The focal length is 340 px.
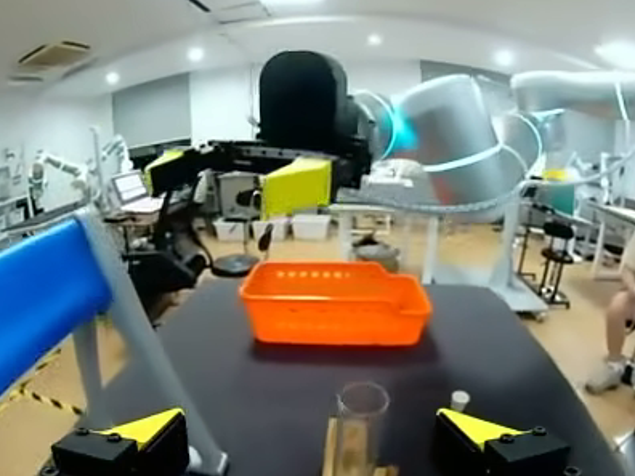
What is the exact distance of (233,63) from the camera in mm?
4884

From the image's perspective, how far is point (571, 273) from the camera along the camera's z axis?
116.11 inches

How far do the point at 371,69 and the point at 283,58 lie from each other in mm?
5301

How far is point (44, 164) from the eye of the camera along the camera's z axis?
75.33 inches

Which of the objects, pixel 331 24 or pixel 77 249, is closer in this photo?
pixel 77 249

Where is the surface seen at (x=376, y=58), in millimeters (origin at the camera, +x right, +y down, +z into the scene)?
(913, -2849, 4767)

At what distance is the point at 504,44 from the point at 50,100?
6323 millimetres

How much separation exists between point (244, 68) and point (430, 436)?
567.1cm

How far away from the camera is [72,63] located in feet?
10.259

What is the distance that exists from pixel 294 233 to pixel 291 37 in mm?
2568

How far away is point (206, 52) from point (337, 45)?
1.806 meters

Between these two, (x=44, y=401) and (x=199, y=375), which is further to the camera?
(x=44, y=401)

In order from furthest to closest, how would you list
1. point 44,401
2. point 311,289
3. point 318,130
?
point 44,401, point 311,289, point 318,130

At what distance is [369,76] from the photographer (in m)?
4.863

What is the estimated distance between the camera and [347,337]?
0.507 m

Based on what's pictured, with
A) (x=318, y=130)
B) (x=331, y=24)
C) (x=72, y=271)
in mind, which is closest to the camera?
(x=72, y=271)

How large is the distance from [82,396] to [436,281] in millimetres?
2417

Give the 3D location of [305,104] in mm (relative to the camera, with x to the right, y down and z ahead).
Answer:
(-9, -105, 253)

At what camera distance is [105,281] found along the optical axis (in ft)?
0.704

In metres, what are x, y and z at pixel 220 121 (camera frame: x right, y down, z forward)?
(-1.557, -1.967, 5.225)

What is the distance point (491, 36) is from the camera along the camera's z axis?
10.139ft

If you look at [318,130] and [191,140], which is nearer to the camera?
[318,130]

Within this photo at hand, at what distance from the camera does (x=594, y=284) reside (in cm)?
265.6
